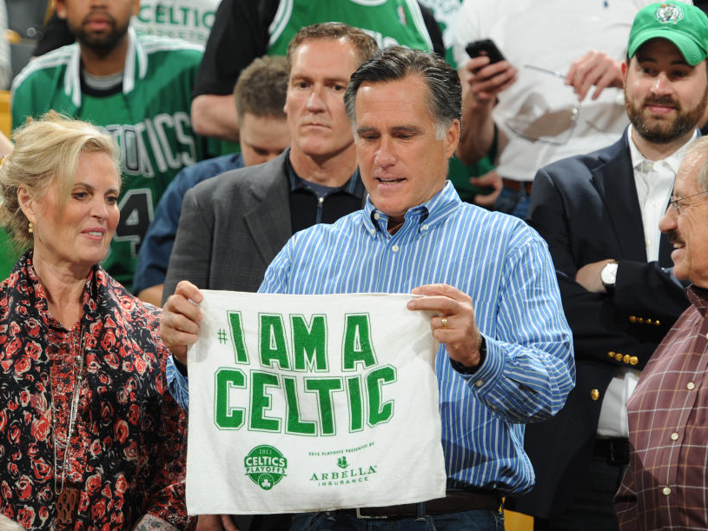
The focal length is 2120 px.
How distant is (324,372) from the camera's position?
5.32 m

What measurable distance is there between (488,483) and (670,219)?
1322mm

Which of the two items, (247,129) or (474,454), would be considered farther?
(247,129)

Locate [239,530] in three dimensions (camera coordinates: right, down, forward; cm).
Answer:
(-34, 79, 633)

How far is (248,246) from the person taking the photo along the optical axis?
7.34 metres

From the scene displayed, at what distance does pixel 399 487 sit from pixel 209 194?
2633 millimetres

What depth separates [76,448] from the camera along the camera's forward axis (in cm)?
594

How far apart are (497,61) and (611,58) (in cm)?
60

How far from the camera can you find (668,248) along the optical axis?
7516 millimetres

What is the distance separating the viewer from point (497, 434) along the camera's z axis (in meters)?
5.35

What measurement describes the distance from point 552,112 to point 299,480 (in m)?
4.31

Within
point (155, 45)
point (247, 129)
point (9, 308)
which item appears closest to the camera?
point (9, 308)

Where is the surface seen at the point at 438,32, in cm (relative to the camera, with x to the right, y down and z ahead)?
(41, -112, 1021)

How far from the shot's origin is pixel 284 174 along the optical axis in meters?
7.61

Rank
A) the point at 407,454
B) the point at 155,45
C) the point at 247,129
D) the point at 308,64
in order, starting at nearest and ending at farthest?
the point at 407,454 → the point at 308,64 → the point at 247,129 → the point at 155,45

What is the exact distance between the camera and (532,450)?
7204mm

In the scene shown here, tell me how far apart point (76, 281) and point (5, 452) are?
0.78 m

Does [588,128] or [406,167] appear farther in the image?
[588,128]

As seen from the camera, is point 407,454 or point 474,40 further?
point 474,40

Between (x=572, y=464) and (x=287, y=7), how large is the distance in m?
3.31

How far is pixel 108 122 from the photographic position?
1013 centimetres

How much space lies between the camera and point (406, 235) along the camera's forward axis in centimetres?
573

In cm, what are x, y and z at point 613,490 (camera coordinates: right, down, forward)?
(91, 79, 743)
